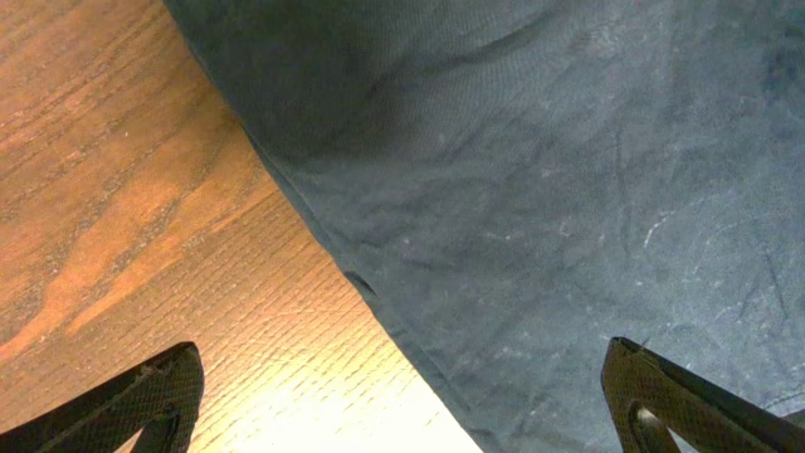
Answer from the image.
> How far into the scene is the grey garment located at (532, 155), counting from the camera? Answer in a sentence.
The estimated depth of the grey garment from the camera is 21.0 cm.
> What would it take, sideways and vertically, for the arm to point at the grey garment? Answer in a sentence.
You point straight at the grey garment after moving 6.8 cm right and 1.7 cm up.
